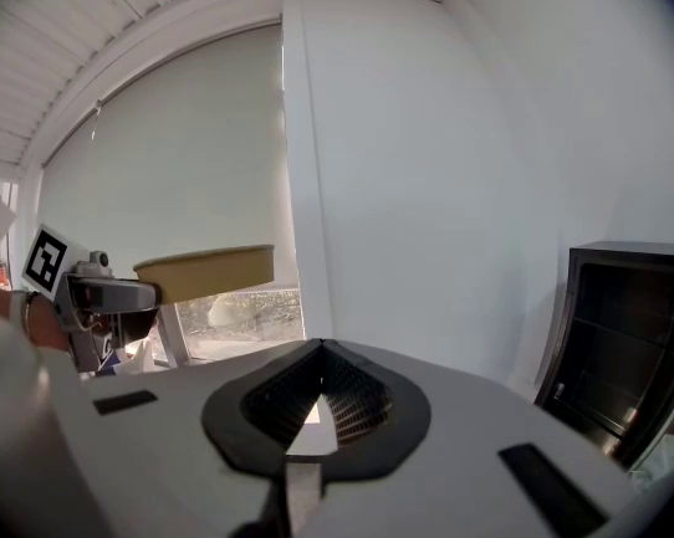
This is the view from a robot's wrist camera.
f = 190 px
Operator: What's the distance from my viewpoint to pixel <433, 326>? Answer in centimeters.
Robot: 65 cm
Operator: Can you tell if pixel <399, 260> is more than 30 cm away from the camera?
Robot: Yes
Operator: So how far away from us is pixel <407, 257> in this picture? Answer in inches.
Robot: 24 in
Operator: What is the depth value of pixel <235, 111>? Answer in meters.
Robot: 0.68 m
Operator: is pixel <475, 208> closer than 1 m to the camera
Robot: Yes
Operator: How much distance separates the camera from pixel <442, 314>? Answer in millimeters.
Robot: 644 mm
